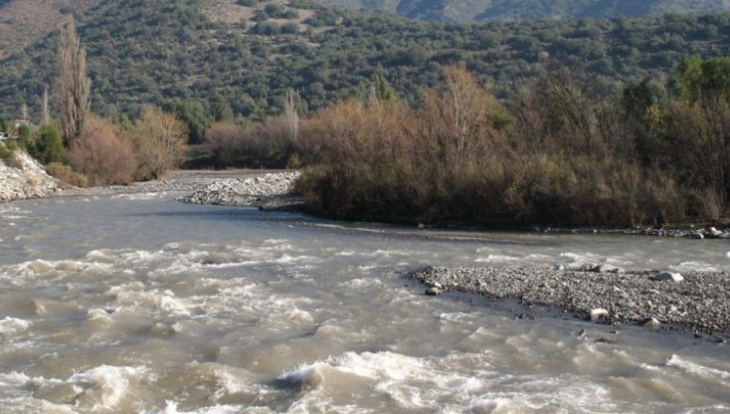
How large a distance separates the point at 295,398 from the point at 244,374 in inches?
49.0

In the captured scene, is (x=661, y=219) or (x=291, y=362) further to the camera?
(x=661, y=219)

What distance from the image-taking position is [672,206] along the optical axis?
27.1 m

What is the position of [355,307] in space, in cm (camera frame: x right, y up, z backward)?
(-19, -198, -1584)

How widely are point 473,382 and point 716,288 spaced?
7.58 m

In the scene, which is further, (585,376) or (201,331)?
(201,331)

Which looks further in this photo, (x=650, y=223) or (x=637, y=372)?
(x=650, y=223)

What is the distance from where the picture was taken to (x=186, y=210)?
1516 inches

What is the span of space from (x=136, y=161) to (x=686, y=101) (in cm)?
4276

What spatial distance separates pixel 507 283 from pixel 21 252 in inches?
560

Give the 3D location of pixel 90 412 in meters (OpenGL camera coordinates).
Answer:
(-3.46, -2.58, -9.98)

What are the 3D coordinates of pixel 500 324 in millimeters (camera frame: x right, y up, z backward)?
(2388, -2075, -14153)

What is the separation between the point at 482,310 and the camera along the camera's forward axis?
1523 cm

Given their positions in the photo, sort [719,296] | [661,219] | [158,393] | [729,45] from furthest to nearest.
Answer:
[729,45] → [661,219] → [719,296] → [158,393]

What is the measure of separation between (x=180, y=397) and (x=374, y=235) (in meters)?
18.0

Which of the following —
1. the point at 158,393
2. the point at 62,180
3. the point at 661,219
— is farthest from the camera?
the point at 62,180

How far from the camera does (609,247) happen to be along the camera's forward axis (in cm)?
2337

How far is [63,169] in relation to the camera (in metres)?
53.8

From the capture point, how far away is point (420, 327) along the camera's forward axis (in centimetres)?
1408

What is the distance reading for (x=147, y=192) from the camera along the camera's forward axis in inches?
2009

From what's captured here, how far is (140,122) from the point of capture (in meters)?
69.1

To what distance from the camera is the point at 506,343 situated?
12955mm

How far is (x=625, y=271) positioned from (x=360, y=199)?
57.4 ft
